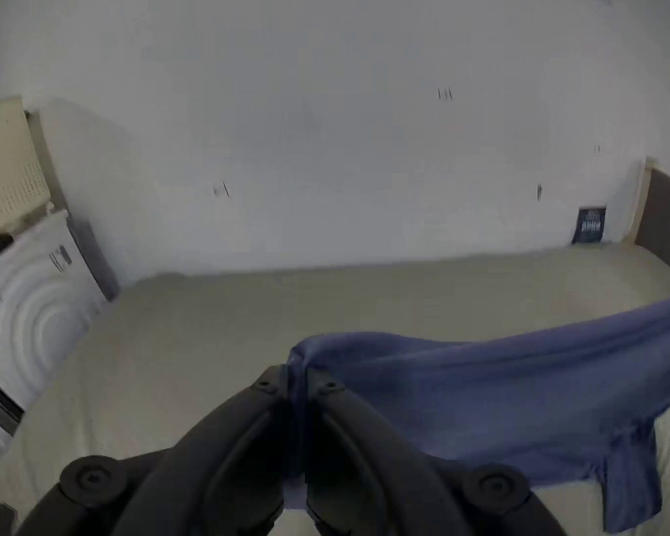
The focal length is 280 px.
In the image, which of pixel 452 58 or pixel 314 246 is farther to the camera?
pixel 314 246

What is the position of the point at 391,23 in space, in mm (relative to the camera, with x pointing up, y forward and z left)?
(580, 494, -160)

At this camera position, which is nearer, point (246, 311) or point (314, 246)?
point (246, 311)

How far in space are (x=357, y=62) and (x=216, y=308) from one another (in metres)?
0.732

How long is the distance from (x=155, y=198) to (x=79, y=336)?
0.580 m

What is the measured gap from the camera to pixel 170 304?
2.388ft

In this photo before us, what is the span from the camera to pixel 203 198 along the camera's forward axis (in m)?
0.754

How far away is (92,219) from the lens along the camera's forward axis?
78.6 centimetres

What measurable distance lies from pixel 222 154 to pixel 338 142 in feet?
1.040

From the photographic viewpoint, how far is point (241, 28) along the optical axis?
1.614 feet

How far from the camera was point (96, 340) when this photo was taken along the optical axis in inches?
23.20

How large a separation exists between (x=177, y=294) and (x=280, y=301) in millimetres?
348

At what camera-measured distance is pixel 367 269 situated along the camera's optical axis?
31.93 inches

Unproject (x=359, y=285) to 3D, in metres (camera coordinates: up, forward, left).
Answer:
(-0.047, 0.745, -0.065)

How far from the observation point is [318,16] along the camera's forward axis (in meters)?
0.486

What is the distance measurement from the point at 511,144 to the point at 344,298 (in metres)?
0.642

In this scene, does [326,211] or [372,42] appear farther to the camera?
[326,211]

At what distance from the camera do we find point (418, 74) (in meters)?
0.565

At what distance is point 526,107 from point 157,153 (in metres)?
1.083

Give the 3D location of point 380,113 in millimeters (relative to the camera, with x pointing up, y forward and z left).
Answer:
(383, 626, -123)

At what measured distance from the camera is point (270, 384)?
0.311 feet
